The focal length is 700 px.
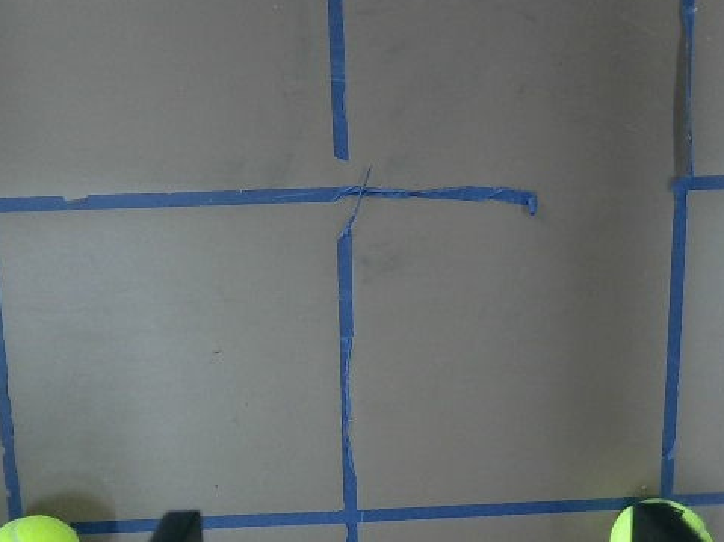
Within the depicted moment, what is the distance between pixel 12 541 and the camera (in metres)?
0.460

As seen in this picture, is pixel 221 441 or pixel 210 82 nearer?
pixel 210 82

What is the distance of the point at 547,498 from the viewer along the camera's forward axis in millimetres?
522

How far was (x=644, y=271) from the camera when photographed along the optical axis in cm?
49.9

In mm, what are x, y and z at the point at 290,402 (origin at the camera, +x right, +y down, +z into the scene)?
(-51, 94, 503)

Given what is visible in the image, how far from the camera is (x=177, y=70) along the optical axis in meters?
0.465

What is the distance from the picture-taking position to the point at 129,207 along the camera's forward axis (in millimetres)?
477

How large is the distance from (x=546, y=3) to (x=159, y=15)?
0.841 ft

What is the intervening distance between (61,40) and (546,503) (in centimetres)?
47.1

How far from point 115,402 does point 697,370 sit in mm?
420

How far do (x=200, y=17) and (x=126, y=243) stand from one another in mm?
160

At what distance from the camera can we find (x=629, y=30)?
0.473 meters

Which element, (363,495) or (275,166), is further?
(363,495)

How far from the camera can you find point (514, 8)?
0.468 meters

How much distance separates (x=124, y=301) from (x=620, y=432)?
369 millimetres

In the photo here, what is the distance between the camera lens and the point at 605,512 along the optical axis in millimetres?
526

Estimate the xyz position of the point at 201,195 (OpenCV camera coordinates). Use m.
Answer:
(-0.109, -0.052, 0.478)

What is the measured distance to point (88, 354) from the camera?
491 mm

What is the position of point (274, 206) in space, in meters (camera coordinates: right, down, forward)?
(-0.060, -0.045, 0.482)

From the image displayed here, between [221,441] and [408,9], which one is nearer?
[408,9]

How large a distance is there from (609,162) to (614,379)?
0.515ft
